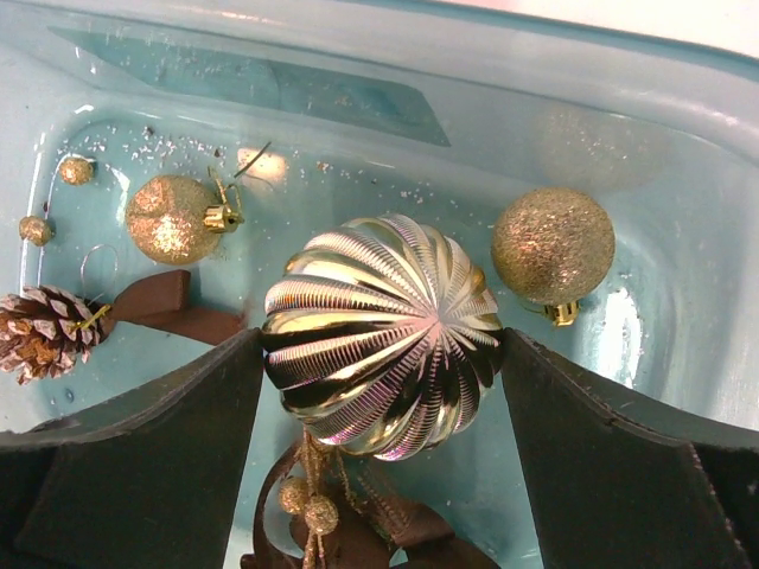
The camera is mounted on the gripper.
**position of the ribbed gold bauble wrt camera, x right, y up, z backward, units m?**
(-0.001, -0.012, -0.119)

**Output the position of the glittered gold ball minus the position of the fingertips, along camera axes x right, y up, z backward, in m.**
(0.051, 0.028, 0.013)

